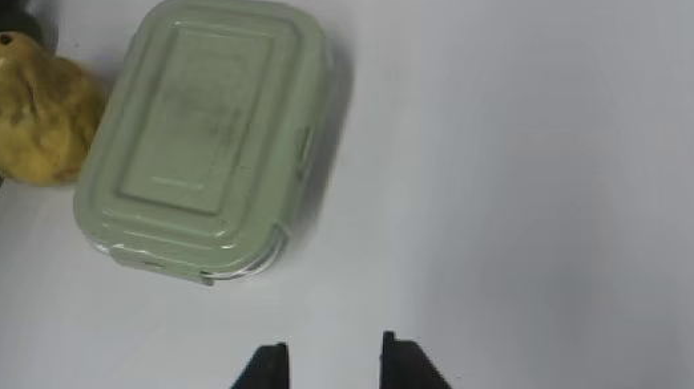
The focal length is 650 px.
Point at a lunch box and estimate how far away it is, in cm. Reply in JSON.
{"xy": [205, 136], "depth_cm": 31.0}
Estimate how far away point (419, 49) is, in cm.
37.2
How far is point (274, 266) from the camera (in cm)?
34.5
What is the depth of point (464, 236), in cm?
33.3
